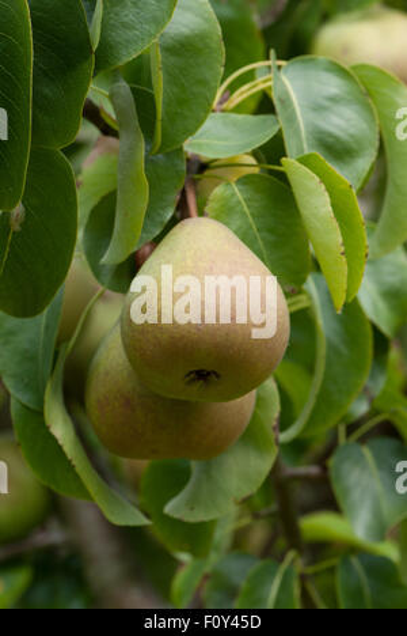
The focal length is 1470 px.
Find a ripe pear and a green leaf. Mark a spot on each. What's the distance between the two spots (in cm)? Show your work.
Ripe pear: at (194, 336), depth ≈ 57.2 cm
Green leaf: at (128, 178), depth ≈ 59.7 cm
Difference in the image plane ≈ 6.9 cm
Depth difference = 59.7 - 57.2 = 2.5 cm
Total distance = √(difference in the image plane² + depth difference²) = √(6.9² + 2.5²) = 7.3 cm
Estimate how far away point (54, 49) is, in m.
0.583
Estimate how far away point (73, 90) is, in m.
0.585
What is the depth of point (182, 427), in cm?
62.4
